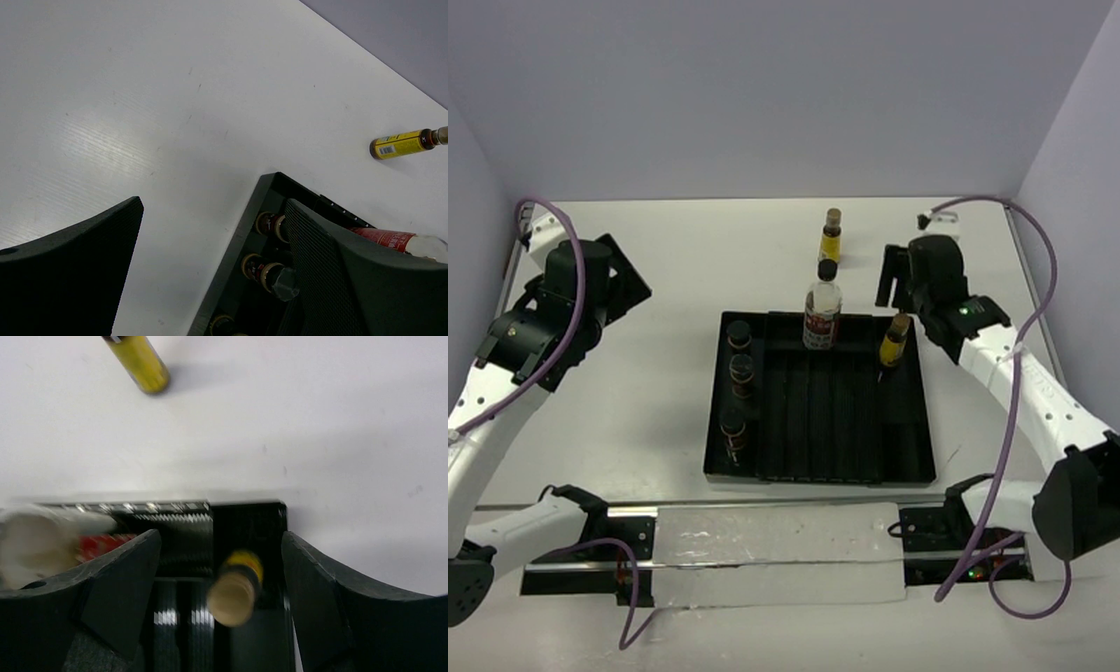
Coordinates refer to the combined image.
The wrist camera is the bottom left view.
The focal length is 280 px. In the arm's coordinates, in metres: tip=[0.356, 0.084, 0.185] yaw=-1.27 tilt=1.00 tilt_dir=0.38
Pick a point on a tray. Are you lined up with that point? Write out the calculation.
Tray: at (249, 519)
Spot straight below the gripper: (244, 536)
Gap right in the picture ~ 0.005 m
Gap up in the picture ~ 0.019 m
Picture right, in the arm's axes = (cos(yaw), sin(yaw)) = (cos(-1.27), sin(-1.27)) = (0.296, -0.955)
Picture up, in the arm's axes = (-sin(yaw), cos(yaw)) = (0.955, 0.296)
Move = gap right * picture right + gap up * picture up = 0.005 * (0.296, -0.955) + 0.019 * (0.955, 0.296) = (0.020, 0.001) m
New position = tip + move = (0.356, 0.084) + (0.020, 0.001) = (0.376, 0.085) m
Length of the move = sqrt(0.020**2 + 0.001**2) = 0.02002 m
Lined up (within 0.02 m)? 0.02002 >= 0.02, so no
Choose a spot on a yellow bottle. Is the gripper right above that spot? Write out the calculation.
Yellow bottle: at (237, 584)
Spot straight below the gripper: (244, 536)
Gap right in the picture ~ 0.006 m (as if seen from straight overhead; perspective puts the point's pixel left of the landing spot)
Gap up in the picture ~ -0.030 m
Picture right, in the arm's axes = (cos(yaw), sin(yaw)) = (cos(-1.27), sin(-1.27)) = (0.296, -0.955)
Picture up, in the arm's axes = (-sin(yaw), cos(yaw)) = (0.955, 0.296)
Move = gap right * picture right + gap up * picture up = 0.006 * (0.296, -0.955) + (-0.030) * (0.955, 0.296) = (-0.027, -0.015) m
New position = tip + move = (0.356, 0.084) + (-0.027, -0.015) = (0.329, 0.069) m
Length of the move = sqrt((-0.027)**2 + (-0.015)**2) = 0.031 m
Lined up (within 0.02 m)? 0.031 >= 0.02, so no
